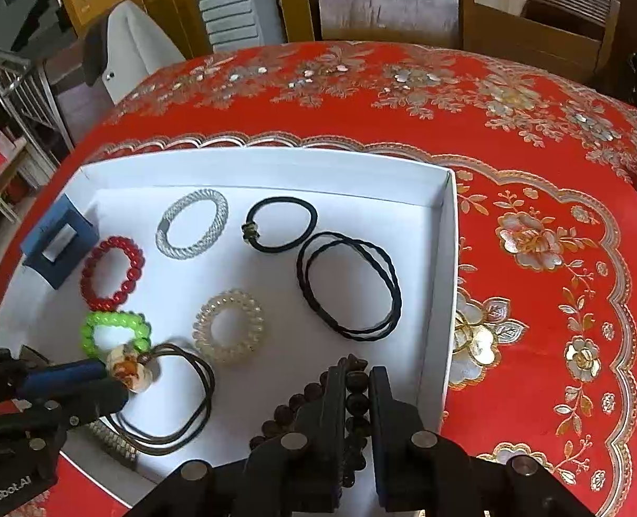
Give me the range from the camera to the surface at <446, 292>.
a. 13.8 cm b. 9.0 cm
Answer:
a. 13.8 cm
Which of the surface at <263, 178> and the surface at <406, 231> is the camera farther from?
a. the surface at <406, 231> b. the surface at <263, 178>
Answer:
b. the surface at <263, 178>
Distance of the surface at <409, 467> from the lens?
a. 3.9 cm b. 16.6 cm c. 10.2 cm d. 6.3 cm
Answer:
d. 6.3 cm
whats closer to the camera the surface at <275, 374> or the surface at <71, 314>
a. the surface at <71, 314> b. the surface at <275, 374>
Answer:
b. the surface at <275, 374>
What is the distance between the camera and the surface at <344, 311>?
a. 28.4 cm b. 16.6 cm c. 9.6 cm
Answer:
b. 16.6 cm
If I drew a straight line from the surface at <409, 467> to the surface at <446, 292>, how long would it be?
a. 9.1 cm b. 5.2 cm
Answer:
a. 9.1 cm
